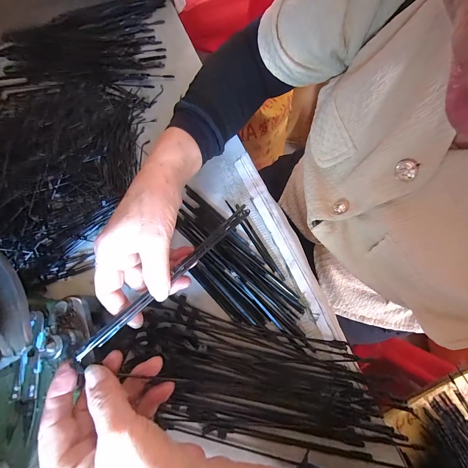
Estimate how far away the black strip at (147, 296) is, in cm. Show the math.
Endpoints: (73, 362), (248, 209)
Actual size ~ 21.4 cm
Size in pixels = sqrt((248 - 73)**2 + (362 - 209)**2) = 232 px
Focal length ~ 250 px
Depth = focal length * actual size / size in pixels = 250 * 21.4 / 232 = 23.1 cm
